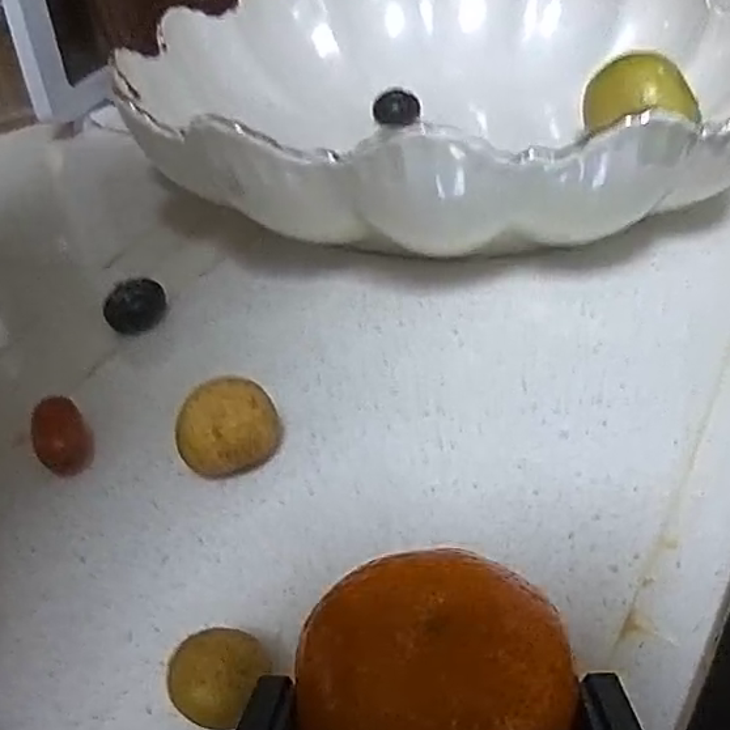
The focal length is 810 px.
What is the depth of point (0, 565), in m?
0.197
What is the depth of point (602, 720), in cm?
10.1
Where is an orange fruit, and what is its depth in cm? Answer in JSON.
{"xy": [434, 673], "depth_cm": 10.4}
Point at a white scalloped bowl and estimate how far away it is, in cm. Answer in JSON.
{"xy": [492, 88], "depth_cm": 37.6}
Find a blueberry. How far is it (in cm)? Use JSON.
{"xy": [136, 306], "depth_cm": 25.7}
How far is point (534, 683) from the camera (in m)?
0.105
